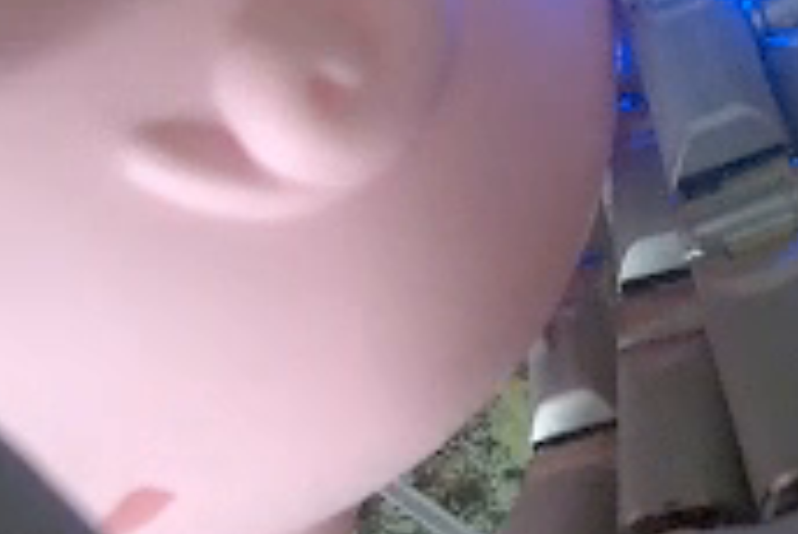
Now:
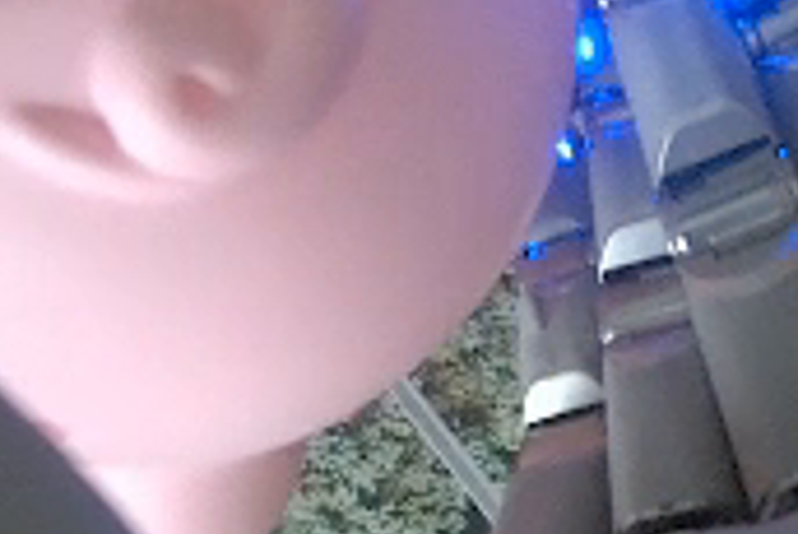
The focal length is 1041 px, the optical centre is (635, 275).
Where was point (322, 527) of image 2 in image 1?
out of view
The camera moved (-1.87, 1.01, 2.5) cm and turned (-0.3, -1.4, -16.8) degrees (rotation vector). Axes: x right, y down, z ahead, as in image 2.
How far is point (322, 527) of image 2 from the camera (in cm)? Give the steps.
Same point in image 1: out of view, so can't triangulate
Estimated depth ≈ 50.0 cm
